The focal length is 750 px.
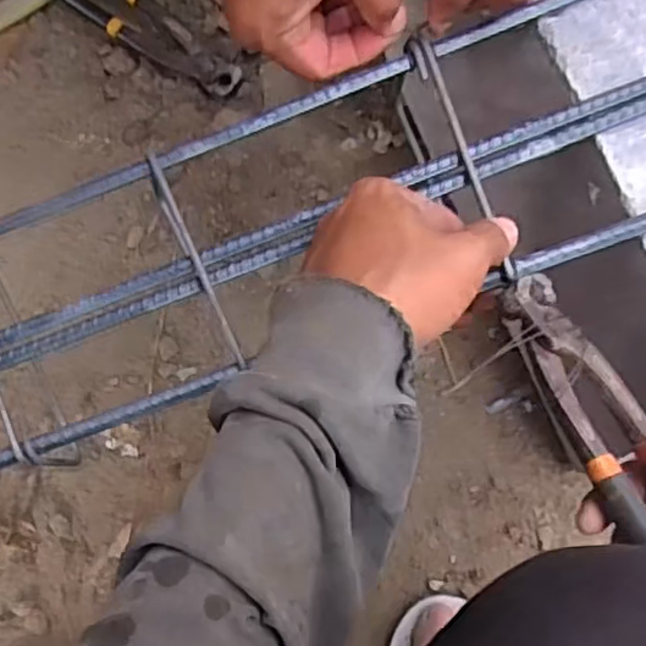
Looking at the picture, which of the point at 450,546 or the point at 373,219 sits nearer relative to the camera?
the point at 373,219

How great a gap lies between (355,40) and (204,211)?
24.9 centimetres

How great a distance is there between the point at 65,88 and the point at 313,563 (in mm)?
527

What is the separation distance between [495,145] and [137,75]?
37.0 cm

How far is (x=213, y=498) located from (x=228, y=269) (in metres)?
0.161

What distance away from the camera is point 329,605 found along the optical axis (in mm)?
291

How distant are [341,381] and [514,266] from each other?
150 mm

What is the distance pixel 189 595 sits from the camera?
0.247 m

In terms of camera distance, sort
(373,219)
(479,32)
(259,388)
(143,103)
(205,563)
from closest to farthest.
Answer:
(205,563) → (259,388) → (373,219) → (479,32) → (143,103)

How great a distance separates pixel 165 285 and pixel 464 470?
12.43 inches

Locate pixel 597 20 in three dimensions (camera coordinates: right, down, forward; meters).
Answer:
(0.144, -0.159, 0.443)

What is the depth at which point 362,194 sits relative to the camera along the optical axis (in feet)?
1.184

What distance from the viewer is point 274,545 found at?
10.45 inches

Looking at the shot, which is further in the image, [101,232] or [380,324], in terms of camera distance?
[101,232]

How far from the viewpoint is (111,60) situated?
2.171ft

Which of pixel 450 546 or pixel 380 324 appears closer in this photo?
pixel 380 324

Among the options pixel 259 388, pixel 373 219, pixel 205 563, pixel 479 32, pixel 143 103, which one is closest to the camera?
pixel 205 563

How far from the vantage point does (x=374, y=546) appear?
301mm

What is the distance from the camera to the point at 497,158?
41.6 centimetres

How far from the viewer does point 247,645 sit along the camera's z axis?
246 mm

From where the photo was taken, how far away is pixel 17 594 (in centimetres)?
56.7

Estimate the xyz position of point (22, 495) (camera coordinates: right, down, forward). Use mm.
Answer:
(-247, 141, 583)

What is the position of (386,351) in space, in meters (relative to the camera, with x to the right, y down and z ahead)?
(0.025, 0.012, 0.314)
